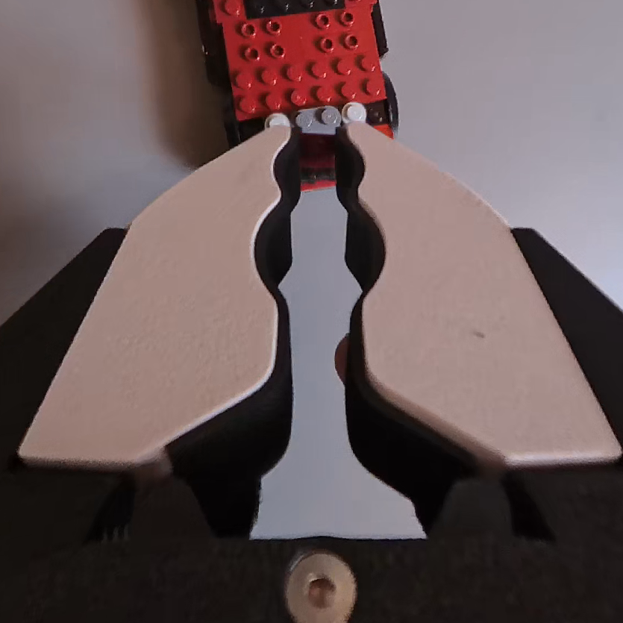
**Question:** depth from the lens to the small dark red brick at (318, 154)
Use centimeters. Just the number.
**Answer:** 18.2

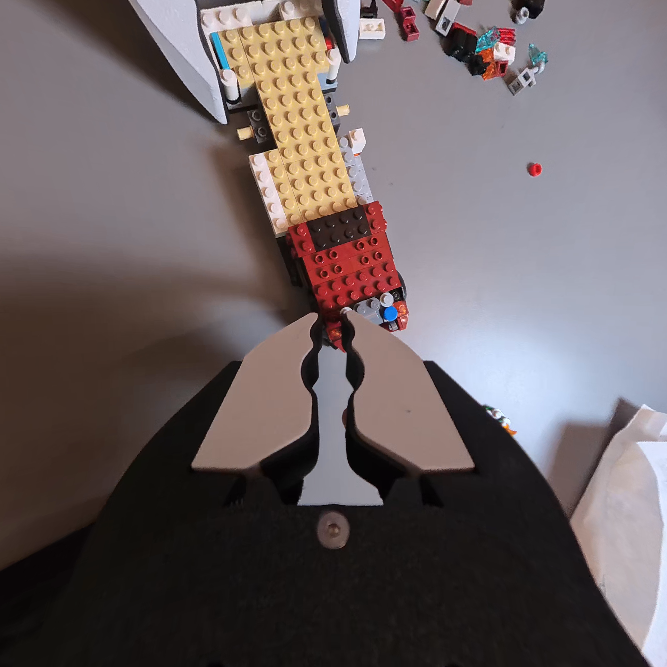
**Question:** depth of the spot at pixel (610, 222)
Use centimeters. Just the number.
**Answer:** 21.8

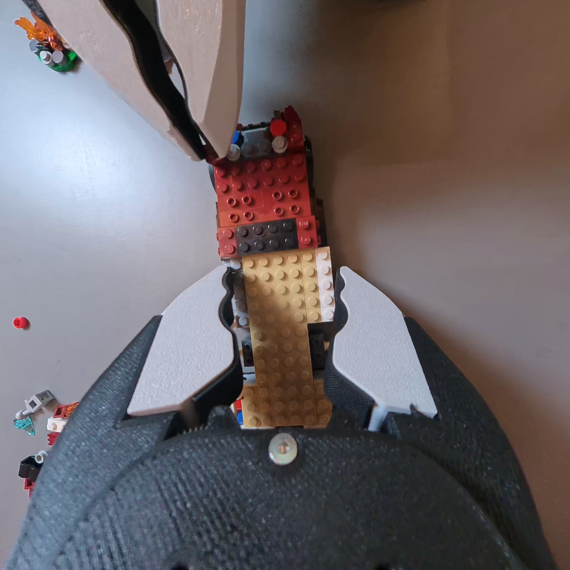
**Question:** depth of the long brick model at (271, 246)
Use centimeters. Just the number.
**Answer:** 12.4

